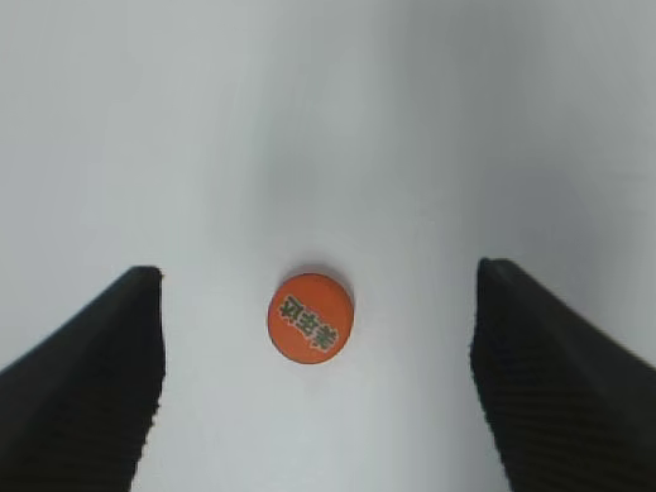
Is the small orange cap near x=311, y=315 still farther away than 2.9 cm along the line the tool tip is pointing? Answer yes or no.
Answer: yes
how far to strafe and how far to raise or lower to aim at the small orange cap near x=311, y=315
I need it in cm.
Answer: left: 0.2 cm; down: 4.7 cm
